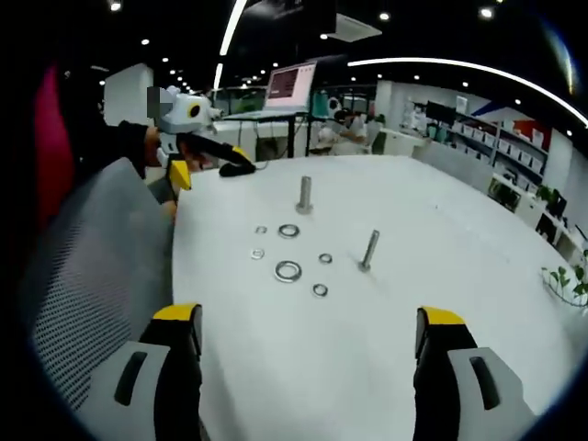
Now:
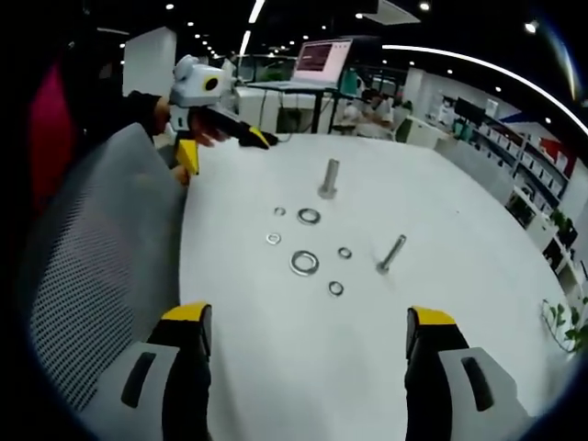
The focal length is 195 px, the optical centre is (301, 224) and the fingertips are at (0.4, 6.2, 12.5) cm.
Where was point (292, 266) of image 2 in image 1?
[277, 276]
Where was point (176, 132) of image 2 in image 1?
[168, 155]
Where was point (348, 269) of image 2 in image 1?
[330, 272]
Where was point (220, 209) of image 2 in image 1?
[206, 233]
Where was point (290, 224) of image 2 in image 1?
[272, 240]
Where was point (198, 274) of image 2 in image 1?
[191, 289]
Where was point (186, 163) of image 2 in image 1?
[179, 181]
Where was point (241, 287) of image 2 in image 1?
[230, 298]
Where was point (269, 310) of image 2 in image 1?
[258, 317]
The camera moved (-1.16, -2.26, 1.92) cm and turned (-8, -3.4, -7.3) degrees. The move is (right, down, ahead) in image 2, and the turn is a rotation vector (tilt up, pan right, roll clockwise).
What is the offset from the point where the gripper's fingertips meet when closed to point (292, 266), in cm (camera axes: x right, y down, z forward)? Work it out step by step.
Same point in image 1: (277, 276)
Lens distortion: small
Without the rotation = (277, 276) rotated by (8, 3.4, 7.3) degrees = (285, 245)
Disparity in y = 245 - 266 = -21 px
Pixels from centre = 245 - 224 = 21 px
Depth = (focal length · move down - pixels from centre · move ahead) / disparity = (195 · (-2.26) - 21 · 1.92) / (-21) = (-440.7 - 40.32) / (-21) = -481.02 / (-21) = 22.9 cm
Right of the camera ≈ -1.1 cm
Down from the camera ≈ 5.1 cm
Offset = (right, down, depth) - fingertips = (-1.1, 5.1, 22.9) - (0.4, 6.2, 12.5) = (-1.5, -1.1, 10.4) cm
Between the fingers? no
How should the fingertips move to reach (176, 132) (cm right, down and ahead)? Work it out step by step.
Same point in image 1: (168, 155)
Lens distortion: too large to triangulate
Depth ≈ 19.8 cm
Right of the camera ≈ -16.4 cm
Down from the camera ≈ -12.1 cm
Offset = (right, down, depth) - fingertips = (-16.4, -12.1, 19.8) - (0.4, 6.2, 12.5) = (-16.8, -18.3, 7.3) cm
Between the fingers? no
